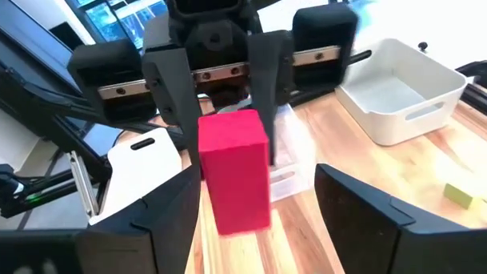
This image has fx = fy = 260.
[request] Along the gripper's pointing direction, how far is the fingertip plane from the yellow-green block near (x=456, y=194)? Use a full sentence.
[reply] Along where the gripper points, the separation between its tips and the yellow-green block near (x=456, y=194) is 0.184m.
[request] Along the gripper's pointing direction, how far is the fingertip plane from the small red rectangular block near (x=233, y=139)? Use a full sentence.
[reply] Along where the gripper points, the separation between its tips and the small red rectangular block near (x=233, y=139) is 0.006m.
[request] In the eye-in-hand camera, how far vertically is the yellow-green block near (x=456, y=194) from the gripper's approach line? Use a full sentence.
[reply] The TCP, moving up or down in the tool frame to center on the yellow-green block near (x=456, y=194), needs to go 0.136m down.
[request] need the TCP aimed at the small red rectangular block near (x=233, y=139), camera frame up or down? Use a full sentence.
[reply] Judging by the wrist camera, the tool tip reaches alignment with the small red rectangular block near (x=233, y=139) by moving up.
[request] How far should you strafe to line up with the yellow-green block near (x=456, y=194)? Use a full sentence.
[reply] Measured sideways from the fingers, the position of the yellow-green block near (x=456, y=194) is 0.271m right.
